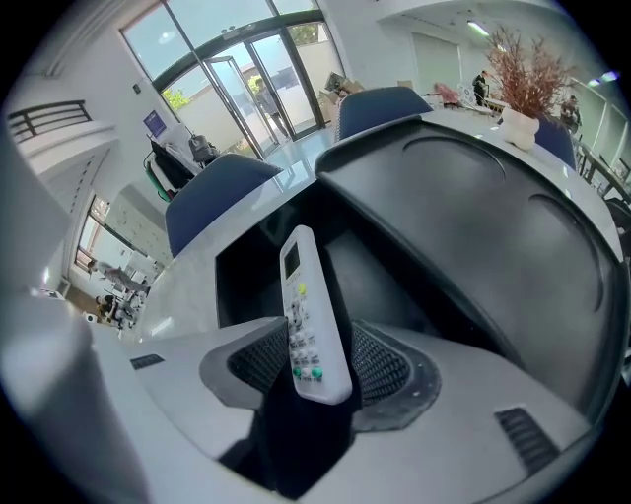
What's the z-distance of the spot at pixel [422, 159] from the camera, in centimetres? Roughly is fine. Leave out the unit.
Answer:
8
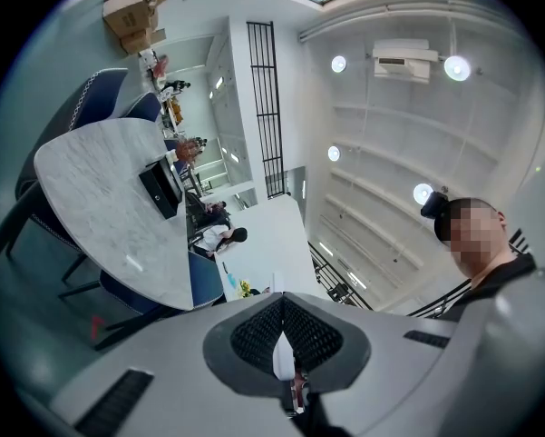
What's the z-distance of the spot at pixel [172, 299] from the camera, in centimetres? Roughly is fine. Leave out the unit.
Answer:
34
